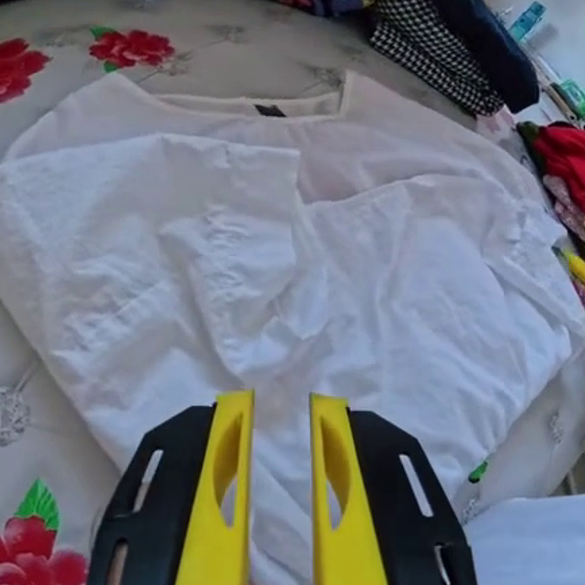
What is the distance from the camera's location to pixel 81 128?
12.22 inches

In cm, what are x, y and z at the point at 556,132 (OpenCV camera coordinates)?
(58.3, -40.2, 73.1)

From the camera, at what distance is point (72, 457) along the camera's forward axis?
0.20 metres

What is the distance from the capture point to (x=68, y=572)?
0.537ft

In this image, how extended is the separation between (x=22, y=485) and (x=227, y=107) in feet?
1.29

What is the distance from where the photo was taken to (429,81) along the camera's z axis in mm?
663

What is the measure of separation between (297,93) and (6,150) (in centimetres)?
33.0

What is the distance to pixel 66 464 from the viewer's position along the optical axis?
19.6cm

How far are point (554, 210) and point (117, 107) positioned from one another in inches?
32.96

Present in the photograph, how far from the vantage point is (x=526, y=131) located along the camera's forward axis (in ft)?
2.60

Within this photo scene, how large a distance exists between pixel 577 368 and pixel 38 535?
0.72m

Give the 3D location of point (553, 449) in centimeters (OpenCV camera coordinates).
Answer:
(35.1, 18.6, 40.3)

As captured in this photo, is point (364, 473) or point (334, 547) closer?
point (334, 547)

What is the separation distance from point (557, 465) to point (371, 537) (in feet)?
1.65

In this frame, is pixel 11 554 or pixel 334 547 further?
pixel 11 554

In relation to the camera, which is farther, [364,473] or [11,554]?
[11,554]

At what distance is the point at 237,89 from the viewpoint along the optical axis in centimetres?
41.7

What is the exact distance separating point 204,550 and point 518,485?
1.385 feet

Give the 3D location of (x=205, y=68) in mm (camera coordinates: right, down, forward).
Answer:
(-98, -269, 414)

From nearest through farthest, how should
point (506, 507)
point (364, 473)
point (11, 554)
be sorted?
point (364, 473)
point (11, 554)
point (506, 507)

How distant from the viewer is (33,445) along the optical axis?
193mm

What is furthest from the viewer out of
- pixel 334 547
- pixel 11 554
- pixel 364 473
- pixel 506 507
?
pixel 506 507

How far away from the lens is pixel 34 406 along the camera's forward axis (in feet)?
0.67
